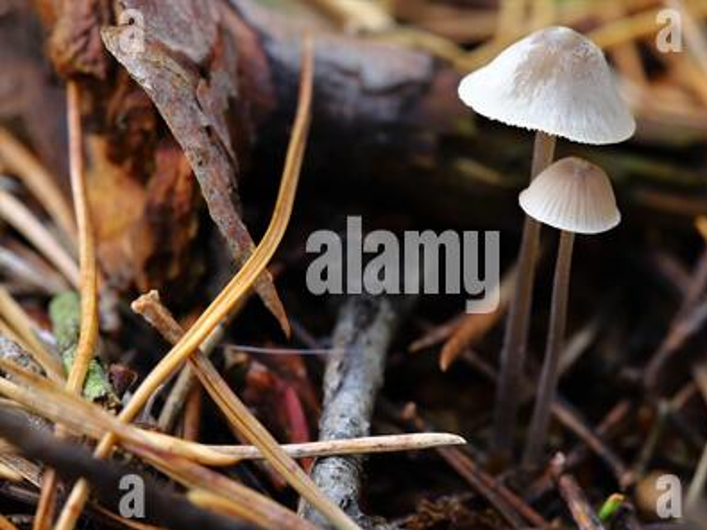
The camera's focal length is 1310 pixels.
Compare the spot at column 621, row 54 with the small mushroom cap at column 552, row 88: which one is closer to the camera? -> the small mushroom cap at column 552, row 88
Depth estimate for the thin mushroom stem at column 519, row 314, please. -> 0.131 meters
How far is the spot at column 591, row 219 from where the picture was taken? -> 0.119 meters
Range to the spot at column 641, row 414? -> 0.144 meters
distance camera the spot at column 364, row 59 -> 0.148 meters
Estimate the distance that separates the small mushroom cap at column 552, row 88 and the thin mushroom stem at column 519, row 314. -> 0.025 meters
